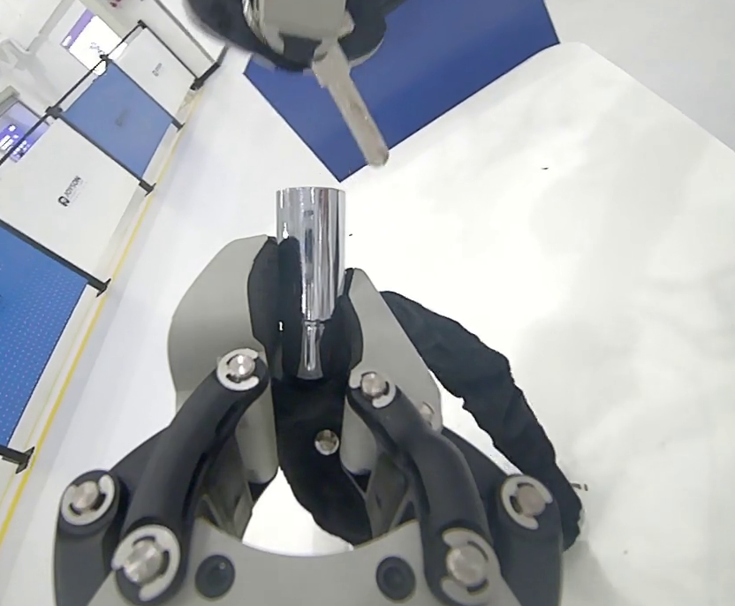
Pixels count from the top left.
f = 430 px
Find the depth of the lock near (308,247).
11.0 centimeters

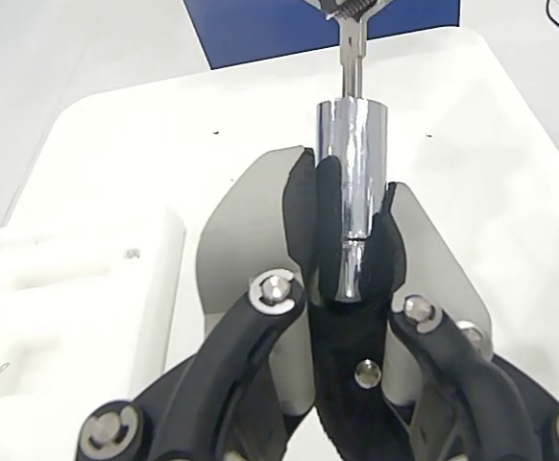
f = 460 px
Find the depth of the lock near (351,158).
11.5 centimeters

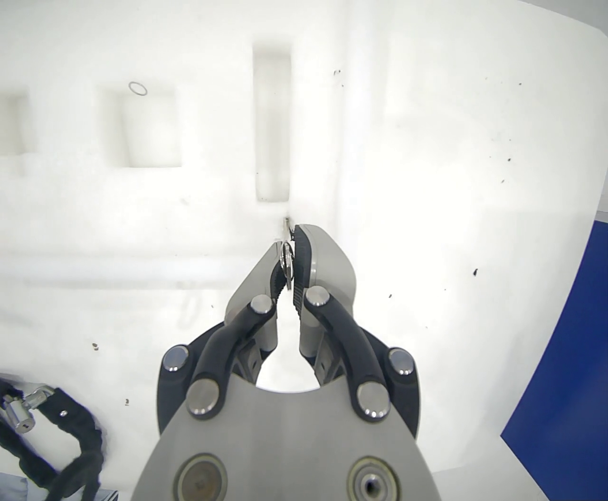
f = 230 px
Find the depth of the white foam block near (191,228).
17.4 centimeters

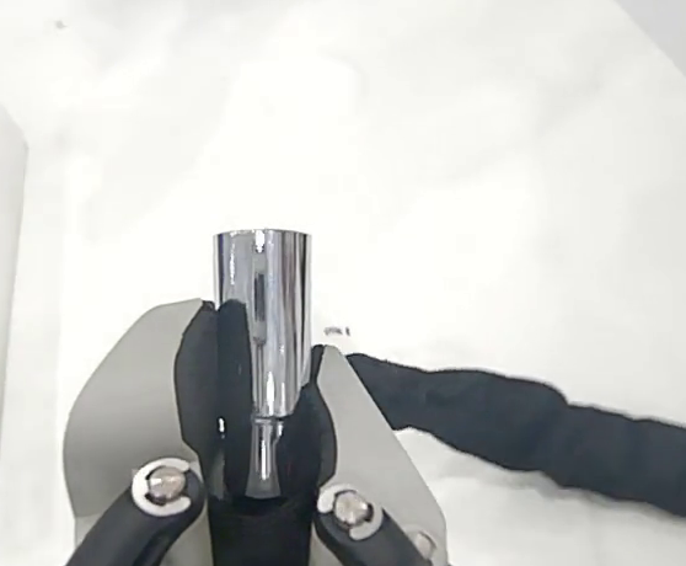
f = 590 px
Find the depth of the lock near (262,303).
11.0 centimeters

